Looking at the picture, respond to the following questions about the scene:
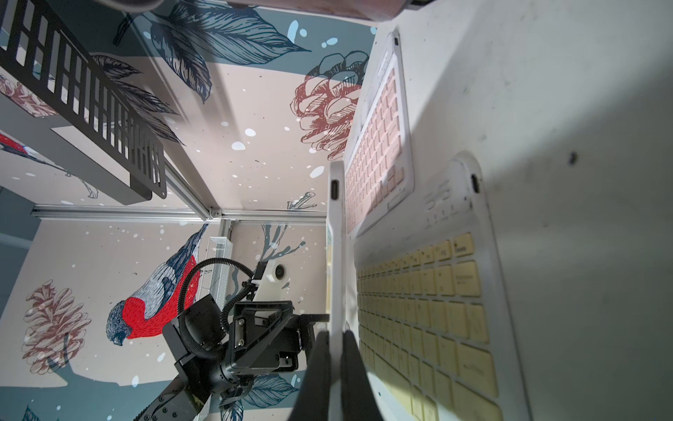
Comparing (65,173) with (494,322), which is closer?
(494,322)

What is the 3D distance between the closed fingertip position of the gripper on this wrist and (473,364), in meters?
0.064

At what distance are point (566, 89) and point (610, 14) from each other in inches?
0.69

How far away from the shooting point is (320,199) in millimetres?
788

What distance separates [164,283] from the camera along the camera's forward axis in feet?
2.502

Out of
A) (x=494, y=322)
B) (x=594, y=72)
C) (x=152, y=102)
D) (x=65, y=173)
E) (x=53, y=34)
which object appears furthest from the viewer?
(x=65, y=173)

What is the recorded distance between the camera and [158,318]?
0.729 m

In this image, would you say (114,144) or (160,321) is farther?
(160,321)

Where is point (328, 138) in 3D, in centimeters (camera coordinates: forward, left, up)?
(52.0, 1.3, 14.3)

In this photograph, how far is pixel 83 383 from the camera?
655 mm

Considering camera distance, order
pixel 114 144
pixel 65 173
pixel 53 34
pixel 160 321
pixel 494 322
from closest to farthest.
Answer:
pixel 494 322 < pixel 53 34 < pixel 114 144 < pixel 65 173 < pixel 160 321

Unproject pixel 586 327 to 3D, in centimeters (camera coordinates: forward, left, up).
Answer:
(6.8, -7.2, -3.2)

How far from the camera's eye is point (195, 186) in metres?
0.710

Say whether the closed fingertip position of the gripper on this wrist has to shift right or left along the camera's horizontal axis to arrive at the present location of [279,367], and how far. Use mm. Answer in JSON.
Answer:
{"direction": "left", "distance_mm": 72}

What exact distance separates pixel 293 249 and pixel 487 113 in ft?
2.619

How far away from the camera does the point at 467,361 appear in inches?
4.30

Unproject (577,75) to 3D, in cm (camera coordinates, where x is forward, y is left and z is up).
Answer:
(7.2, -7.4, 3.7)

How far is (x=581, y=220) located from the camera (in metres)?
0.070

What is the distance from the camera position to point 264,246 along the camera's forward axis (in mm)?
844

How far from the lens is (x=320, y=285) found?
0.822m

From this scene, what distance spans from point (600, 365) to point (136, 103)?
624mm

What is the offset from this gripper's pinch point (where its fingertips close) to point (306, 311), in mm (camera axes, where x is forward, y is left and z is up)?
(693, 95, -271)

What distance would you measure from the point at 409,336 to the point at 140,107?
57.2cm

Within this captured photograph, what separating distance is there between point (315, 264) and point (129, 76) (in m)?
0.658

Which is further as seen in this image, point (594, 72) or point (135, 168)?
point (135, 168)

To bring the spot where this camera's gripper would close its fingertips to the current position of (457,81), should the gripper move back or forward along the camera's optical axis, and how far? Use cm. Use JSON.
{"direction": "forward", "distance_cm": 3.3}

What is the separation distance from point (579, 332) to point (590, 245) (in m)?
0.024
